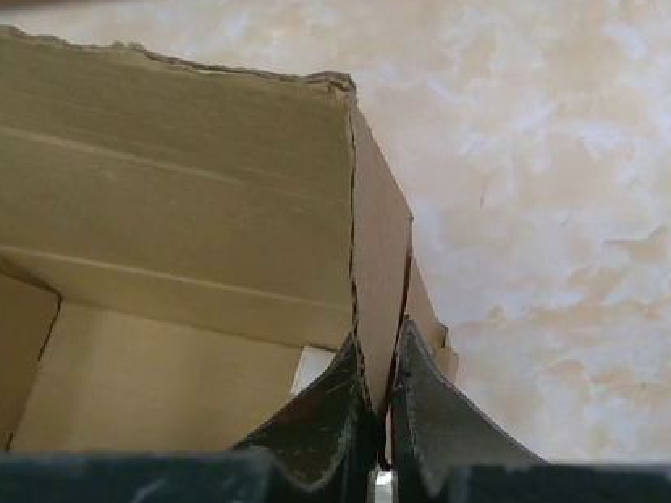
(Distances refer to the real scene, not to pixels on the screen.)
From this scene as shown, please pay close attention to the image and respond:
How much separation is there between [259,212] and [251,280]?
50 mm

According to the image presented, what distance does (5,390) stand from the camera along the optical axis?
270 millimetres

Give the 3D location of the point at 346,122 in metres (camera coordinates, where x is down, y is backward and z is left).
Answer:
(-0.023, -0.114, -0.002)

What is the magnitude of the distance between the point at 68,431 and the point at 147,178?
0.159 metres

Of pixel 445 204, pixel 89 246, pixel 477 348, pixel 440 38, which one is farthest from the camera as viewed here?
pixel 440 38

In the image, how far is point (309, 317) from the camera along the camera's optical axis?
0.226 m

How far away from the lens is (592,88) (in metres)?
0.288

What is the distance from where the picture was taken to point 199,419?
0.263 m

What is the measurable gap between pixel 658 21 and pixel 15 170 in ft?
0.935

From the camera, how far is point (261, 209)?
157 mm

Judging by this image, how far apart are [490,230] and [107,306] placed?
0.168 meters

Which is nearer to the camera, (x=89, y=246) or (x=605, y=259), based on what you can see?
(x=89, y=246)

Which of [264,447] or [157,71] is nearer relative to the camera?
[264,447]

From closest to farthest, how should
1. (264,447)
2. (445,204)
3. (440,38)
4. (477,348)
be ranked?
(264,447) → (477,348) → (445,204) → (440,38)

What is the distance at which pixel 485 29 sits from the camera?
0.311 meters

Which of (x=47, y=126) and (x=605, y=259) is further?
(x=605, y=259)

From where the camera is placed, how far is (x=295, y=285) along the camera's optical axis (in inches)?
7.89

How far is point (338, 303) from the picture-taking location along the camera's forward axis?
205 mm

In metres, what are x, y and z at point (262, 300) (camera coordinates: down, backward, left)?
(0.016, -0.219, 0.024)

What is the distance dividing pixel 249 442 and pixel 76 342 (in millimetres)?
225

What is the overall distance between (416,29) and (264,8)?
83mm

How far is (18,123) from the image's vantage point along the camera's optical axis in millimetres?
148

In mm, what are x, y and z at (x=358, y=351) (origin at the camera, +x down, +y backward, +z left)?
(18, -115, -4)
